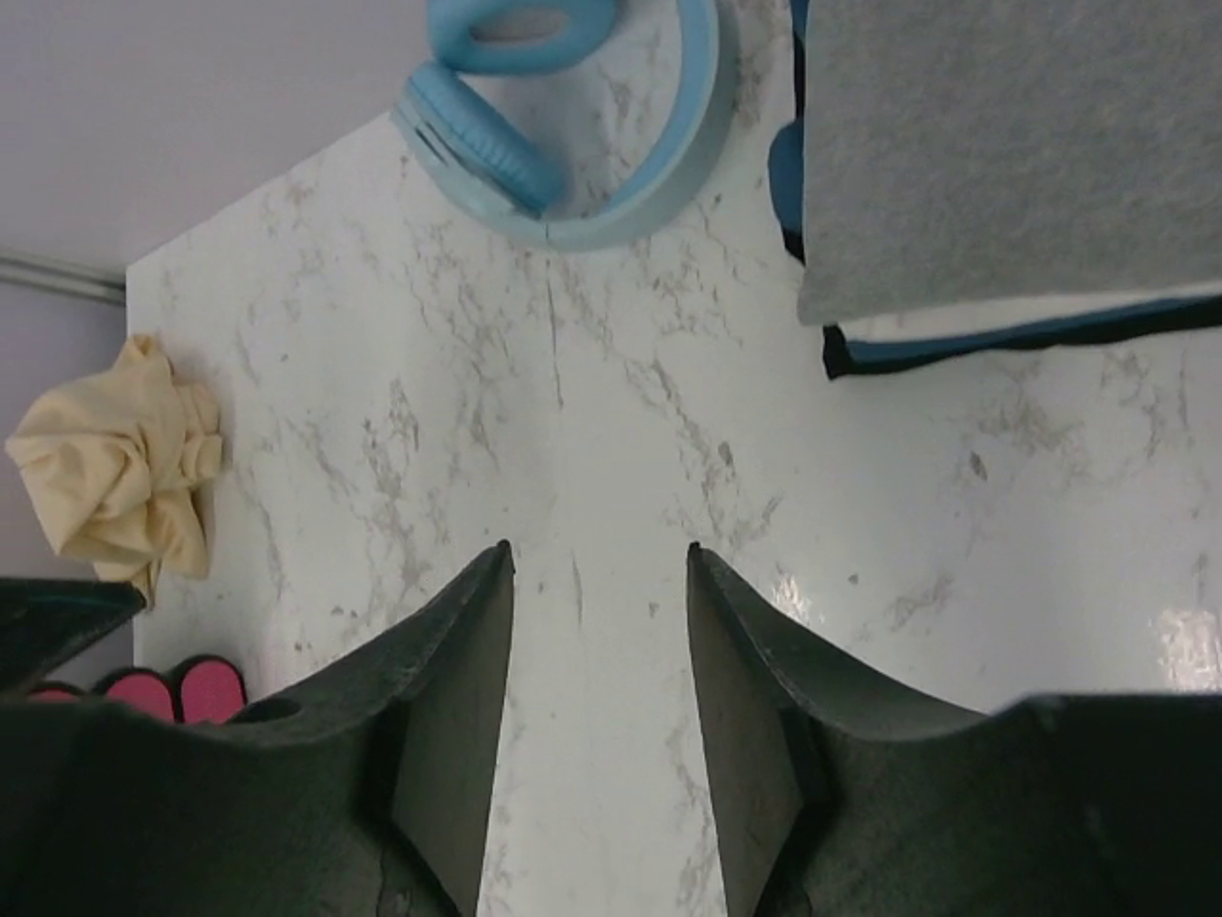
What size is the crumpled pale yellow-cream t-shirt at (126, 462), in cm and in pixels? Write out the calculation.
True size ≈ 20.8 cm
Opposite edges: (74, 380), (200, 576)
Size in the image = sqrt((200 - 74)^2 + (576 - 380)^2) = 233 px
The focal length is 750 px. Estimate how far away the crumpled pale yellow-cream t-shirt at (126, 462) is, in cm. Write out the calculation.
Distance from the camera = focal length * true size / size in the image = 750 * 20.8 / 233 = 67.0 cm
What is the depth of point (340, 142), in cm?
62.7
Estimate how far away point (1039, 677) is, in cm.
33.0
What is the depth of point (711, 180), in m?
0.432
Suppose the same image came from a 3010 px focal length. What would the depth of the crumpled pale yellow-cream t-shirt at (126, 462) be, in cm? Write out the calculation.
Distance from the camera = focal length * true size / size in the image = 3010 * 20.8 / 233 = 268.7 cm
